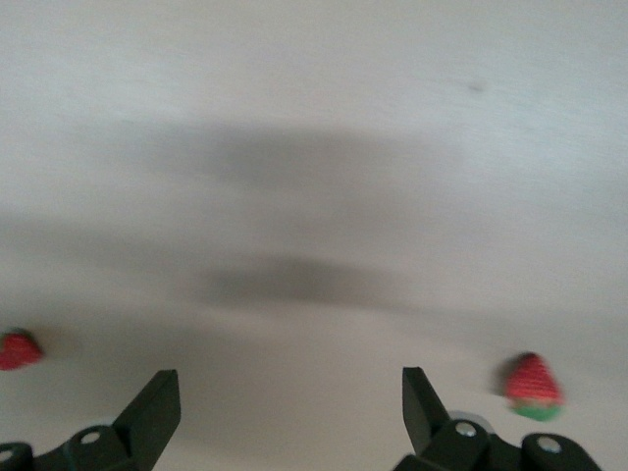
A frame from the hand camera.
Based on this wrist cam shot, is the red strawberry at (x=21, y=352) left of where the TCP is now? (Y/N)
Y

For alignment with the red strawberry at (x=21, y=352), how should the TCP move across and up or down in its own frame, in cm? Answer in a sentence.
In the tool frame, pointing the fingers straight at the red strawberry at (x=21, y=352) calls for a shift of 23.8 cm to the left and 5.6 cm down.

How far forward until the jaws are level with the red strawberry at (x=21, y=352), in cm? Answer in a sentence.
The forward offset of the red strawberry at (x=21, y=352) from the gripper's fingertips along the approach axis is 15.2 cm.

